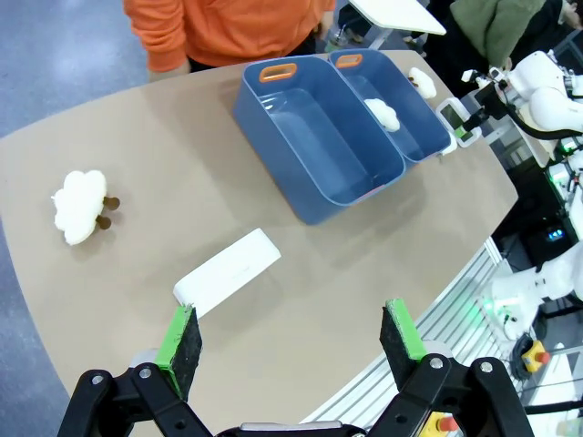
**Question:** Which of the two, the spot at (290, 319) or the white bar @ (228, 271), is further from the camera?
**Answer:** the spot at (290, 319)

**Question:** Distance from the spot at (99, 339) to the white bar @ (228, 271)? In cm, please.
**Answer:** approx. 19.4cm

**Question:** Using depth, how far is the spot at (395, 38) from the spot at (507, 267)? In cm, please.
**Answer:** approx. 203.0cm

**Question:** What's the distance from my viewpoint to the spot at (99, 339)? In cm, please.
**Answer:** approx. 35.5cm

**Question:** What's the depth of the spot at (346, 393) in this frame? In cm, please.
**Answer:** approx. 60.0cm

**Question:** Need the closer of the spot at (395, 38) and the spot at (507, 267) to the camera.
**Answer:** the spot at (507, 267)

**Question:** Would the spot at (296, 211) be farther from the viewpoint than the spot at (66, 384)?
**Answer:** yes

